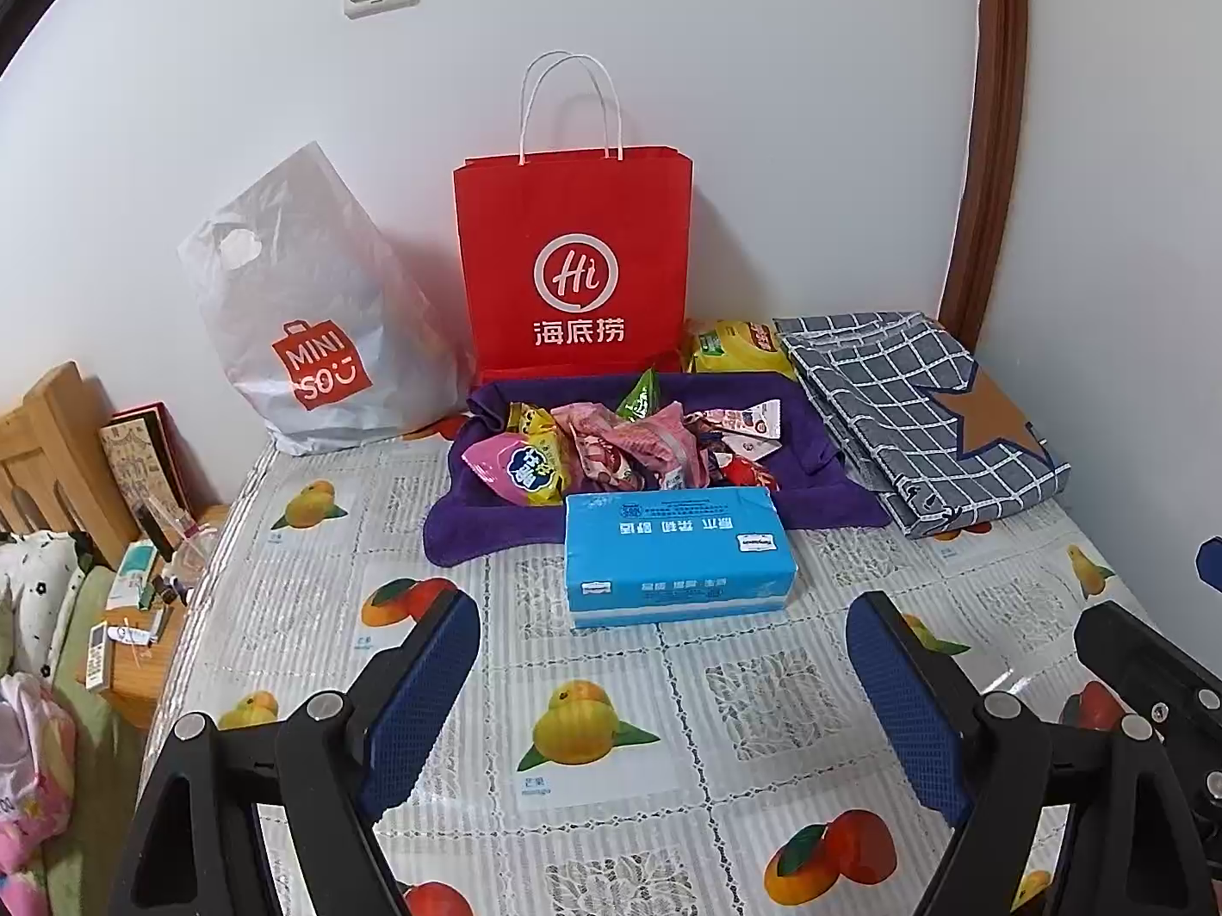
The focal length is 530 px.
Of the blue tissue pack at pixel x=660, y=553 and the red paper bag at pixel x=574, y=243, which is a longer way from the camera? That would be the red paper bag.
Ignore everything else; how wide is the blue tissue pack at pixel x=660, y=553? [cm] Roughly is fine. I'd put it at 9 centimeters.
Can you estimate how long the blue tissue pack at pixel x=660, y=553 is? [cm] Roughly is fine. Approximately 15 centimeters.
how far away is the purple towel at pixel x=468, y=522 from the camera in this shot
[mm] 392 millimeters from the camera.
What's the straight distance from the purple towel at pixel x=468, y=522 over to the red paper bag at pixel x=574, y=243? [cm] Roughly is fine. I'd say 28 centimeters.
